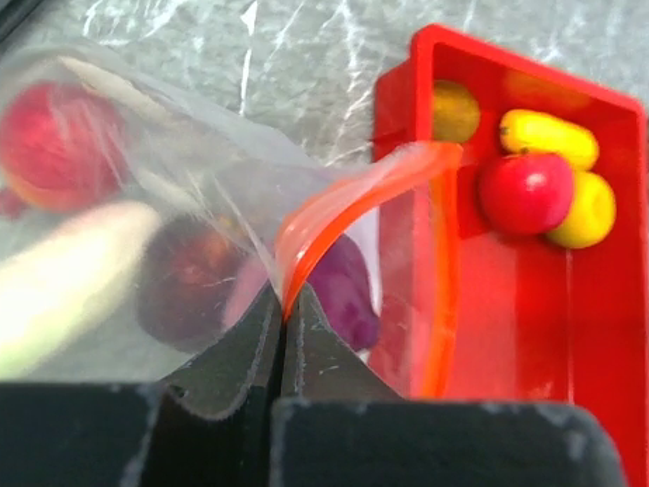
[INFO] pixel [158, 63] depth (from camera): 36.0 centimetres
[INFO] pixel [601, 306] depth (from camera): 54.0 centimetres
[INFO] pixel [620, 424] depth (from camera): 51.6 centimetres
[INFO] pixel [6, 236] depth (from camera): 31.0 centimetres
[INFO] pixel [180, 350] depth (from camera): 32.0 centimetres
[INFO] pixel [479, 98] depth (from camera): 49.1 centimetres
